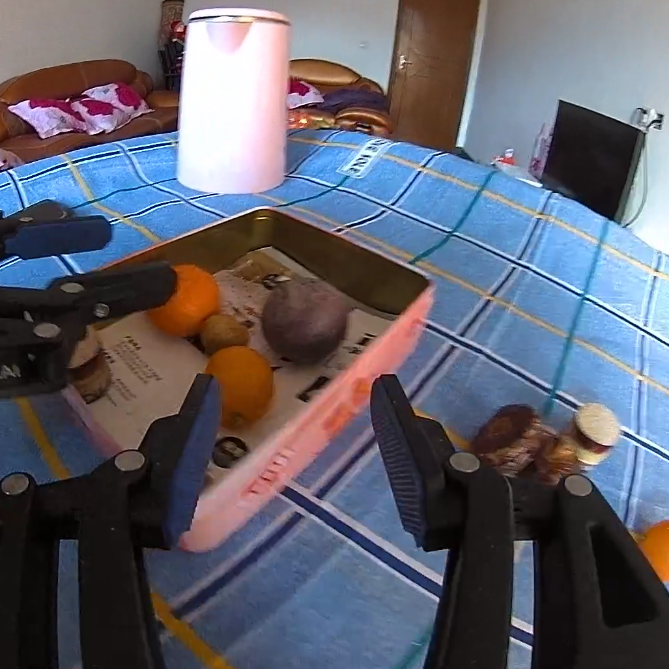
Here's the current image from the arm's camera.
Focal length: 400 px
I'd like the distance from the camera to the tall pink kettle. Use a full sentence.

From the viewpoint of this photo, the tall pink kettle is 405 millimeters away.

How wide do my fingers need to spread to hold the dark purple round fruit? Use a full sentence.

Measured across, the dark purple round fruit comes to 48 millimeters.

Is it the pink metal tray or the dark purple round fruit that's closer to the camera? Use a full sentence.

Weighing the pink metal tray against the dark purple round fruit for camera distance, the nearer is the pink metal tray.

What's the spatial distance between the tall pink kettle at x=234, y=99 and the pink metal tray at x=322, y=412? Use a full sentence.

The real-world distance between the tall pink kettle and the pink metal tray is approximately 361 millimeters.

